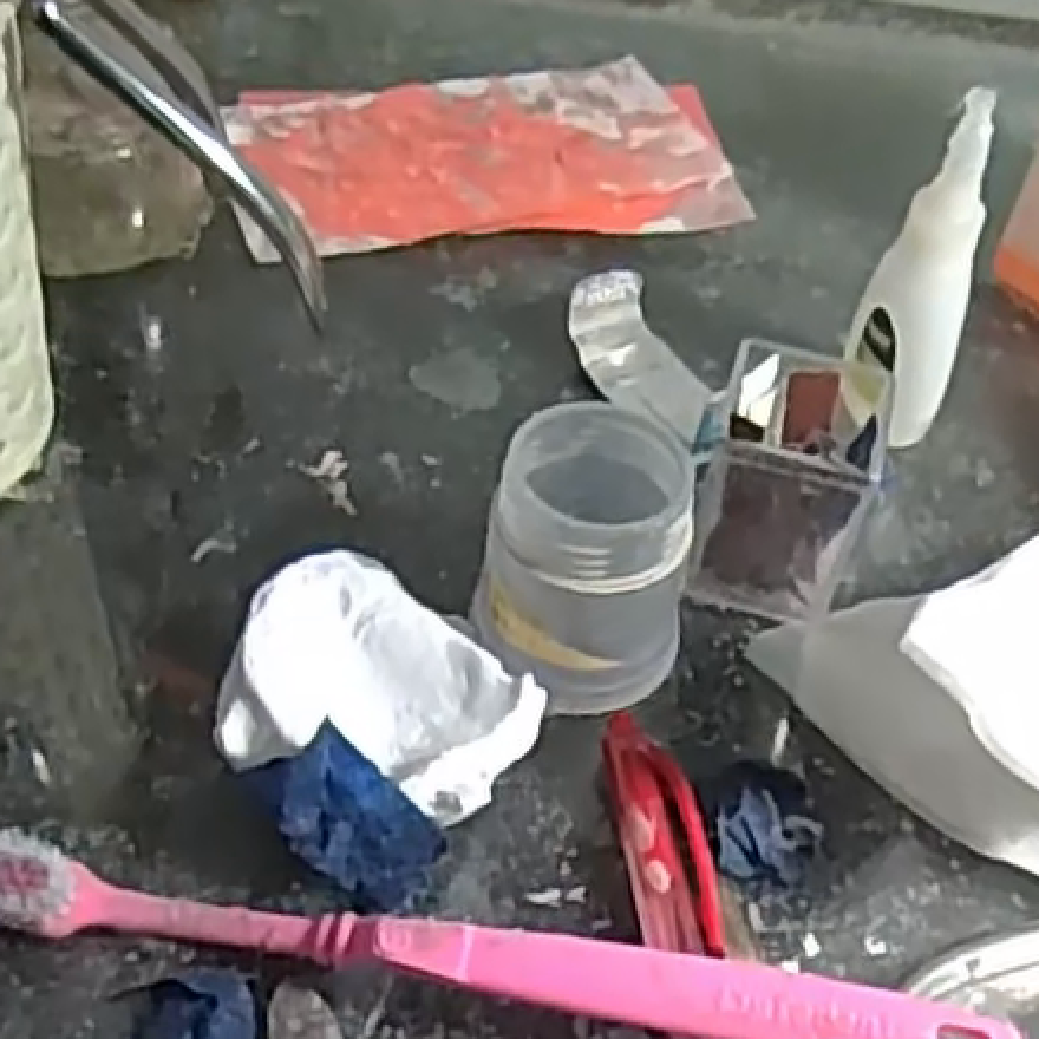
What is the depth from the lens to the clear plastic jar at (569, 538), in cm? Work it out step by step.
Edge pixels: (581, 400), (581, 716)
Real span across the line of sight ≈ 6.5 cm
Span in pixels = 716 − 400 = 316 px
Focal length ≈ 1470 px
Distance = focal length × real span / span in pixels = 1470 × 6.5 / 316 = 30.2 cm
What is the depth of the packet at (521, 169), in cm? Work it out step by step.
Edge pixels: (265, 172), (720, 142)
Real span across the line of sight ≈ 13.7 cm
Span in pixels = √((720 − 265)² + (172 − 142)²) = 456 px
Distance = focal length × real span / span in pixels = 1470 × 13.7 / 456 = 44.2 cm
